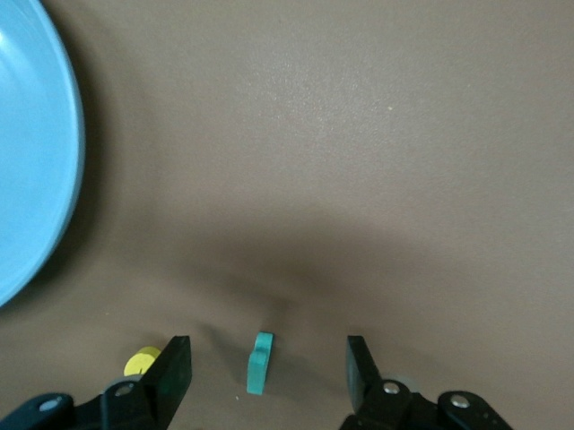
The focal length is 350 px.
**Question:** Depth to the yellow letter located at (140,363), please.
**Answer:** 18.1 centimetres

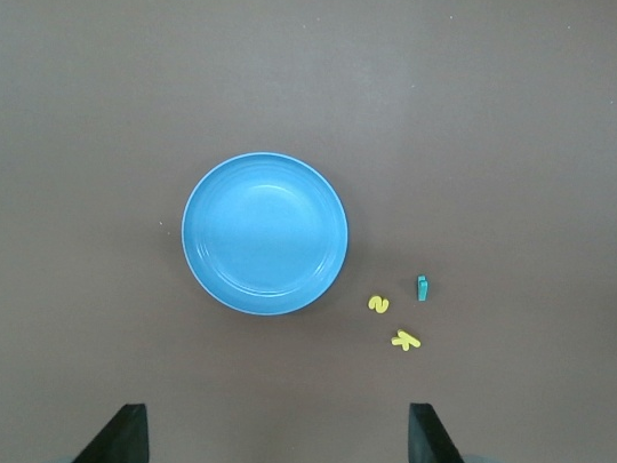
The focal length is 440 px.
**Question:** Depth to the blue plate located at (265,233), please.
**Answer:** 54.9 centimetres

